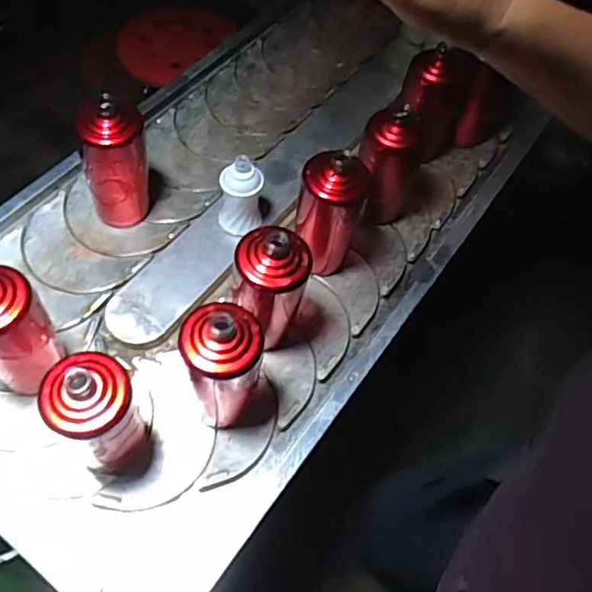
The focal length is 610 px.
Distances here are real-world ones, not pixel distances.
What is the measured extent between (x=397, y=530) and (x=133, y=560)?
62.9cm

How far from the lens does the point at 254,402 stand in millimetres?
737

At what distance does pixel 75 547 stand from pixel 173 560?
0.105 meters

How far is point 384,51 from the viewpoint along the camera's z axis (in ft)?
3.583

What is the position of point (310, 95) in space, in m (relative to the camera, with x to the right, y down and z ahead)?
(0.026, -0.352, 1.057)

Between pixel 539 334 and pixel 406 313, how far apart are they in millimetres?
444

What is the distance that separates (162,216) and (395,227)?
0.344 meters

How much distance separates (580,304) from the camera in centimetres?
112.0

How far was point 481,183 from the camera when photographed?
0.966m

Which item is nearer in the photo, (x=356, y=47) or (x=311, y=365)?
(x=311, y=365)

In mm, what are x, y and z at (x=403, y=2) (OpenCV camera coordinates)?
(58, -159, 325)

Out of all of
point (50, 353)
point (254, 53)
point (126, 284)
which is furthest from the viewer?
point (254, 53)

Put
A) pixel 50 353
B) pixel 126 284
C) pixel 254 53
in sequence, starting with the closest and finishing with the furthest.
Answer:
pixel 50 353, pixel 126 284, pixel 254 53

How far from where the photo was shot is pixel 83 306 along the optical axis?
2.574ft

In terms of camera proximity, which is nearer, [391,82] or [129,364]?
[129,364]

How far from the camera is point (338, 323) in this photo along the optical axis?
812 mm

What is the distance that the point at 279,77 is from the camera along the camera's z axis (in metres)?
1.095

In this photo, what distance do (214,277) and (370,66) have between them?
1.741ft

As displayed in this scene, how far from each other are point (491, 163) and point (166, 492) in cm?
70.5

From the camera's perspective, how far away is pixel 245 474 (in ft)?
2.308

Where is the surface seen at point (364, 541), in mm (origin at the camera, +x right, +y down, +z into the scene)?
(129, 461, 1157)

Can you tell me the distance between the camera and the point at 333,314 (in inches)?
32.26

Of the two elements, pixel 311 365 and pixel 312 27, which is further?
pixel 312 27
